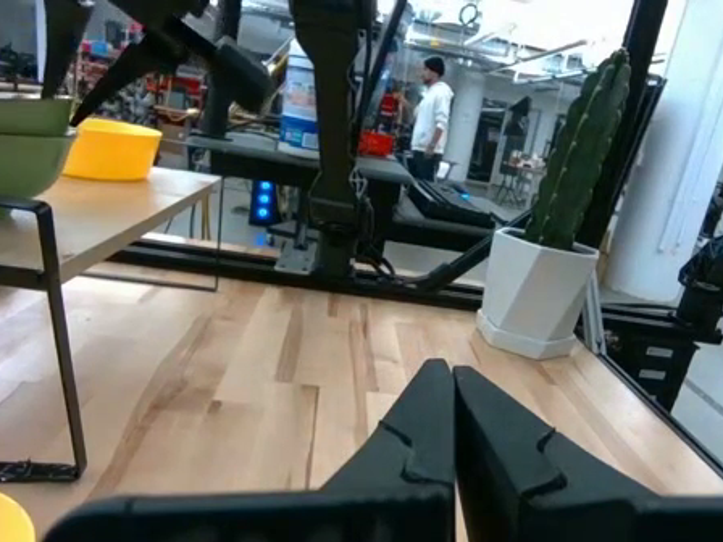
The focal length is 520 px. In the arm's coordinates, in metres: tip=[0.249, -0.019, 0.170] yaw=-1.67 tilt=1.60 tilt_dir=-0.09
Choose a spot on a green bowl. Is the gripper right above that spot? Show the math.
Green bowl: pixel (12, 113)
Going straight down, the gripper lands: below the image
Error right in the image ≈ -0.254 m
Error up in the image ≈ 0.227 m
Image right, in the arm's axes = (cos(yaw), sin(yaw)) = (cos(-1.67), sin(-1.67)) = (-0.099, -0.995)
Image up, in the arm's axes = (-sin(yaw), cos(yaw)) = (0.995, -0.099)
Move = error right * image right + error up * image up = -0.254 * (-0.099, -0.995) + 0.227 * (0.995, -0.099) = (0.251, 0.230) m
Target = tip + move = (0.249, -0.019) + (0.251, 0.230) = (0.500, 0.211) m
Distance to move = sqrt(0.251^2 + 0.230^2) = 0.340 m
Lined up (within 0.02 m)? 0.340 >= 0.02, so no
